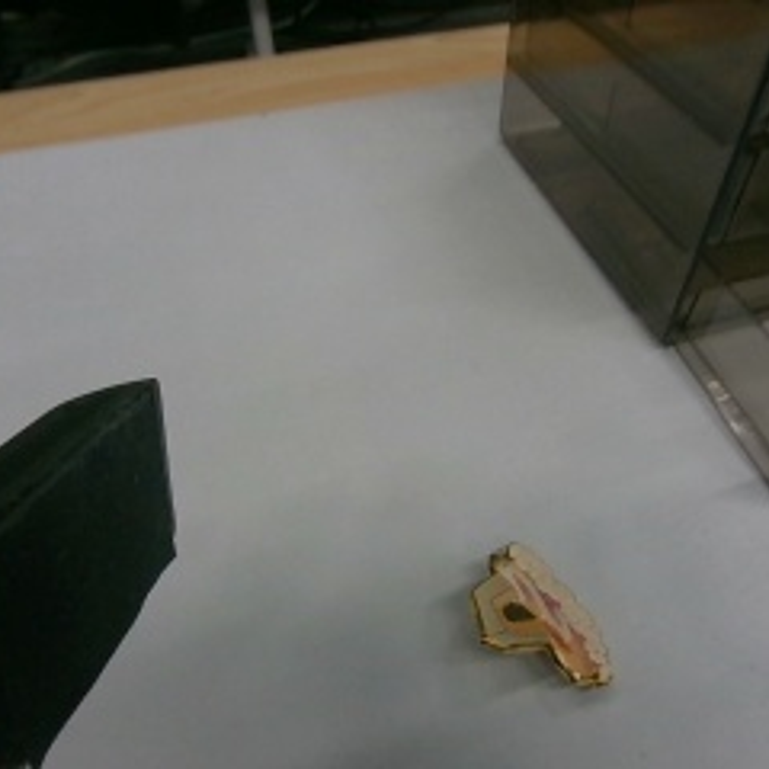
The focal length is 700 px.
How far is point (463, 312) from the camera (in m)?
0.23
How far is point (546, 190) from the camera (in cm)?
27.0
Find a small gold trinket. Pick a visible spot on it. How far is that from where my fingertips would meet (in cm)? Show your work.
Where the fingertips would meet: at (488, 431), depth ~ 11.4 cm
Small gold trinket: at (536, 616), depth ~ 15.8 cm
Forward = object depth - fingertip depth = 15.8 - 11.4 = 4.4 cm
Right of the fingertips ~ 1.5 cm
Down from the fingertips ~ 4.5 cm
Straight-line distance = sqrt(forward**2 + right**2 + down**2) = sqrt(4.4**2 + 1.5**2 + 4.5**2) = 6.5 cm
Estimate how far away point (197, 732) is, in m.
0.15
